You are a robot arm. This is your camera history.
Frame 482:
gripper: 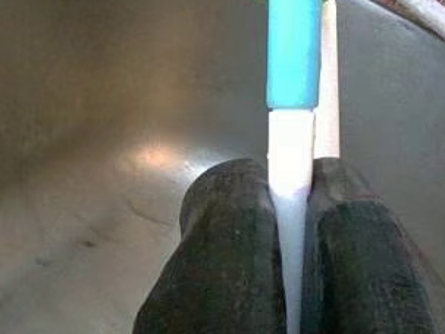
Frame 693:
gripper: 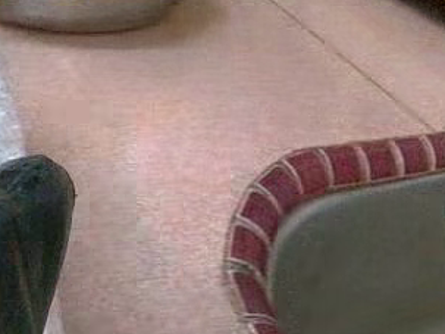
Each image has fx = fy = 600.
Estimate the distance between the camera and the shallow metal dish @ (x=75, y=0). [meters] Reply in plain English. The camera is 0.277 meters from the shallow metal dish @ (x=75, y=0).
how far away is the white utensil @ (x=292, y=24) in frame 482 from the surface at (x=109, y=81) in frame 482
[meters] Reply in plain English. About 0.211 meters.
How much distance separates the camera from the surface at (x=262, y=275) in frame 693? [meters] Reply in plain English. 0.190 meters, roughly.
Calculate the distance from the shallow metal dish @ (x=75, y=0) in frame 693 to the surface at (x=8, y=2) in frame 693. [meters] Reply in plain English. ~0.032 meters
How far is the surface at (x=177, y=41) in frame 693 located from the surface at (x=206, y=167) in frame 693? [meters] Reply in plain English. About 0.114 meters, straight-line.
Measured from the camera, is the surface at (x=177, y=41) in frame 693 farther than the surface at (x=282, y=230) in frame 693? Yes.
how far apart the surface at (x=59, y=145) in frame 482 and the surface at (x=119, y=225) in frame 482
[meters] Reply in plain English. Estimated: 0.054 meters.
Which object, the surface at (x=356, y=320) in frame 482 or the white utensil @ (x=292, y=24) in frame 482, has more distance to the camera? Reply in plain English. I'd go with the white utensil @ (x=292, y=24) in frame 482.
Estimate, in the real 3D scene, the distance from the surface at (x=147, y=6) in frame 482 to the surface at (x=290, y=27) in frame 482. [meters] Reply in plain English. It's about 0.196 meters.
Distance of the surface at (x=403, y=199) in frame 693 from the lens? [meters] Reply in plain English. The camera is 0.265 meters from the surface at (x=403, y=199) in frame 693.
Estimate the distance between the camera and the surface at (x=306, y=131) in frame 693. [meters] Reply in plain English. Roughly 0.260 meters from the viewpoint.
